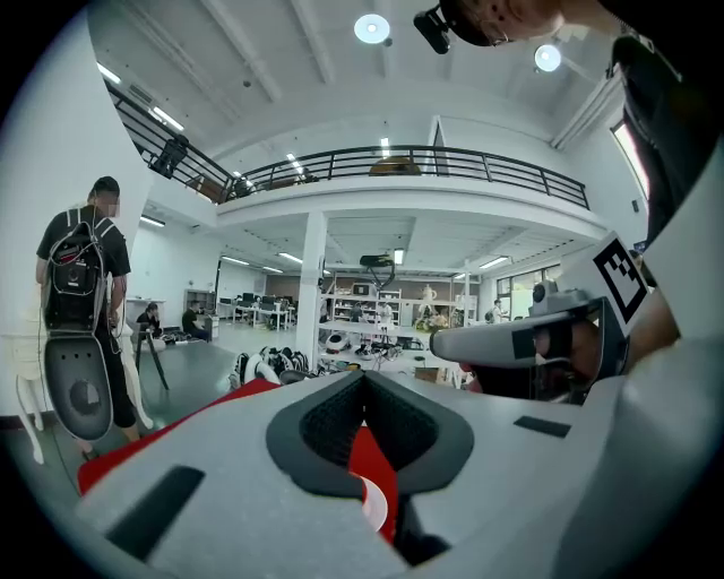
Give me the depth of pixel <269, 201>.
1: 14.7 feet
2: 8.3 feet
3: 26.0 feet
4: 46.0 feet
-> 2
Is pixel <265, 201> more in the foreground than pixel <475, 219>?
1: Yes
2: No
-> 2
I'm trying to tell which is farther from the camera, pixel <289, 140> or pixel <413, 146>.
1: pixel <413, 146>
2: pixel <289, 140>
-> 2
